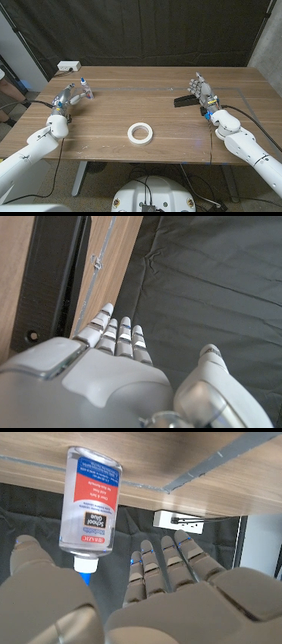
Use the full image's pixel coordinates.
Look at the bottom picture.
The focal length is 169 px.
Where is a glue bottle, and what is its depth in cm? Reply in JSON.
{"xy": [90, 506], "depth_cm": 17.5}
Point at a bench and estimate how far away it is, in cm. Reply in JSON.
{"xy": [212, 455], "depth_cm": 14.2}
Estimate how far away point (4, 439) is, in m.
0.17
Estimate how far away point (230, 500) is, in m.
0.27
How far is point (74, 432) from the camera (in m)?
0.14
